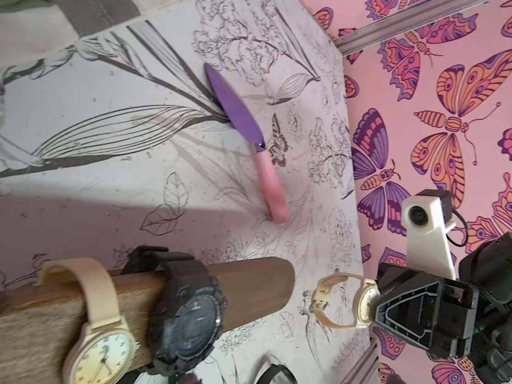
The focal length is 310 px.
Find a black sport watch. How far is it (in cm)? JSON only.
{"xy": [184, 332], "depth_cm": 18.2}
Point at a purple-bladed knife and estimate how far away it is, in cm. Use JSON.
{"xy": [242, 120], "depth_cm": 37.3}
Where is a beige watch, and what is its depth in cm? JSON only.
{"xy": [368, 294], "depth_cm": 27.0}
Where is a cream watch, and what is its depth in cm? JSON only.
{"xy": [102, 355], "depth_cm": 15.0}
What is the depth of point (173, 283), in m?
0.183
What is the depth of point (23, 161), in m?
0.205
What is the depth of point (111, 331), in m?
0.150
